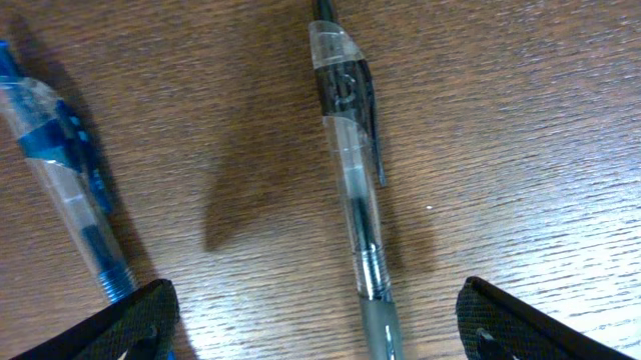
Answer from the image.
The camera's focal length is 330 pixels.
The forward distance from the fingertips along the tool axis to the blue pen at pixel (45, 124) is 0.022 m.
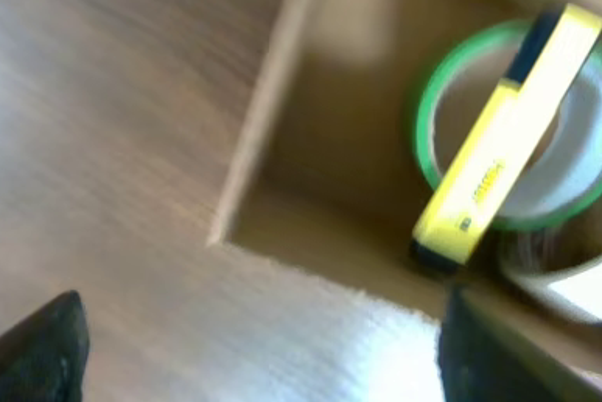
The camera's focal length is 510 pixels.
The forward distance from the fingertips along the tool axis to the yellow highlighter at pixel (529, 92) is 0.112 m.
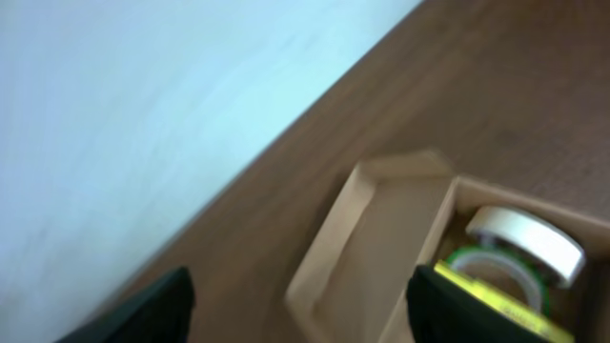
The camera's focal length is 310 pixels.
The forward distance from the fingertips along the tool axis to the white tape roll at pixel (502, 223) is 0.154 m.
